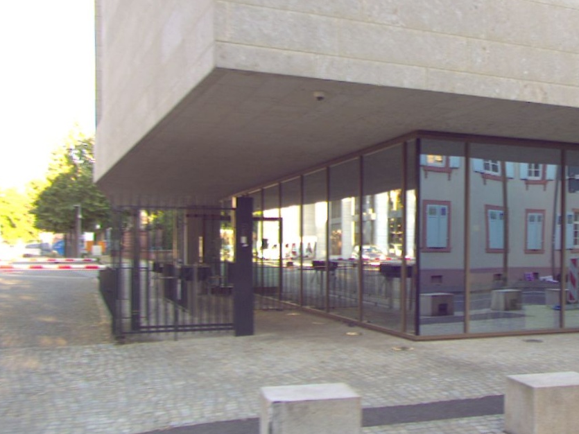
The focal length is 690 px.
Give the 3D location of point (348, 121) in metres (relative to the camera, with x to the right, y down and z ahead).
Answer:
(0.83, -1.26, 9.55)

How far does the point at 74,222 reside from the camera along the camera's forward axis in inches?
2103

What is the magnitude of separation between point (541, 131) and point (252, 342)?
5217 millimetres

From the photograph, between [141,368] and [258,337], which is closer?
[141,368]

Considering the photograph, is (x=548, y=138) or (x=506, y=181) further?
(x=506, y=181)

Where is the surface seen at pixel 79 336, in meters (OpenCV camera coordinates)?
(-3.21, 1.80, 11.10)

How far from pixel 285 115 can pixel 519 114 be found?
307cm

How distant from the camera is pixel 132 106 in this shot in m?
12.0

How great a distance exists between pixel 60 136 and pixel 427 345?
156 feet

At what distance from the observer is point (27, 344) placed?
33.6 ft

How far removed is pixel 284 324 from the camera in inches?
469

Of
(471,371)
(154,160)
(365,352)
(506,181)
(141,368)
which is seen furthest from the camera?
(506,181)

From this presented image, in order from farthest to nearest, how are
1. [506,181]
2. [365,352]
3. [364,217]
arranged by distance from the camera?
[506,181]
[364,217]
[365,352]

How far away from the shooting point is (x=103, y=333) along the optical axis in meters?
11.3

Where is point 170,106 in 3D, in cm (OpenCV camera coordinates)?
(-142, -130, 886)

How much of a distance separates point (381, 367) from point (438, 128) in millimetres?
3702

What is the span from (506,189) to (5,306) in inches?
772

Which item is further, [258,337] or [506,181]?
[506,181]

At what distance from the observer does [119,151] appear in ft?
44.9

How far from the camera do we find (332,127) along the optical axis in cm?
1013

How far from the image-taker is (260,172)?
16.3m

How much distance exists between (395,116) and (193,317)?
614 centimetres

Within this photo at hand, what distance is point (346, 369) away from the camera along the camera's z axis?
773 cm
